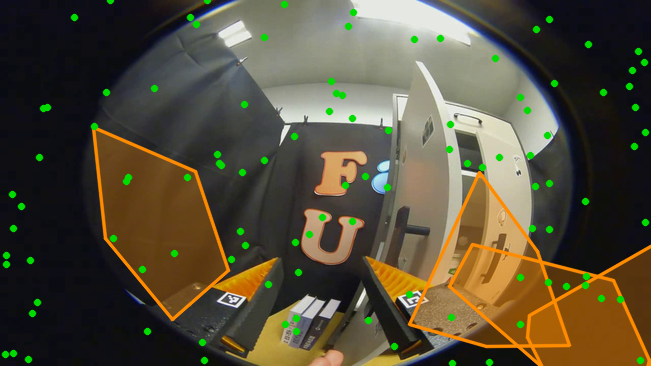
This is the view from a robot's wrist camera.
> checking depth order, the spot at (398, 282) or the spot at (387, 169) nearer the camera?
The spot at (398, 282)
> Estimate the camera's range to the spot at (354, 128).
Approx. 92.4 centimeters
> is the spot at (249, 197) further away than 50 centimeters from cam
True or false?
True
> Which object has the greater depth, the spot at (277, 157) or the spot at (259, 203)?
The spot at (277, 157)
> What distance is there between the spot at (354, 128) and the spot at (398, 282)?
Approx. 97.1 centimeters
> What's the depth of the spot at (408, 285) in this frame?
Approx. 8.2 centimeters
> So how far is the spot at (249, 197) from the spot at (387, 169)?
Approx. 70.0 centimeters
